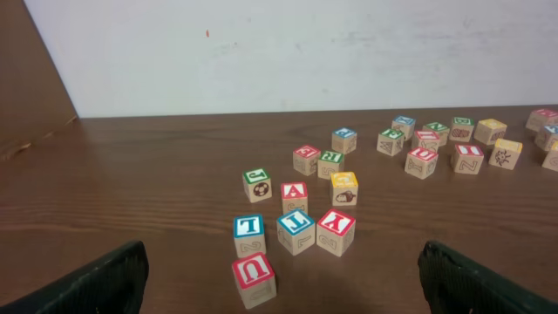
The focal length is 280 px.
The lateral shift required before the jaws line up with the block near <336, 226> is 2.2 in right.
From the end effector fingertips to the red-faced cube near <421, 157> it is 13.5 in.
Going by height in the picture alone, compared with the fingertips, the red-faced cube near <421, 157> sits higher.
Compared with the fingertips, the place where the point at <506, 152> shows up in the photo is higher.
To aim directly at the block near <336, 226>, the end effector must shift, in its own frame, down.
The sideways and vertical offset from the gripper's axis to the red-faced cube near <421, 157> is 7.4 in right and 3.8 in down.
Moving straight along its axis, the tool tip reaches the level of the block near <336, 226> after 6.1 in.
